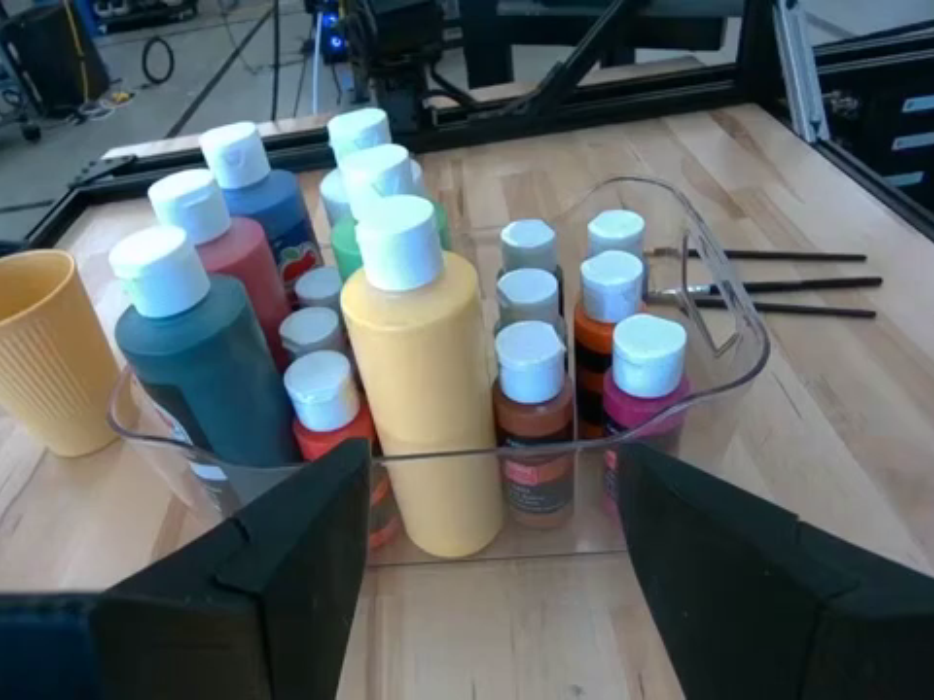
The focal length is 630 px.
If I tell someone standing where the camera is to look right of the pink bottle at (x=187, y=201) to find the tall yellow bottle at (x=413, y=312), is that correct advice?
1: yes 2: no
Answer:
1: yes
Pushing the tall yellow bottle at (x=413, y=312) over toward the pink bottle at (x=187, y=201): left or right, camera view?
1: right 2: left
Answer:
2: left
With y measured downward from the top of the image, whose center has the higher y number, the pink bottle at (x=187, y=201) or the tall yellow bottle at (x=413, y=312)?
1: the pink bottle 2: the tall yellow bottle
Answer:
2: the tall yellow bottle
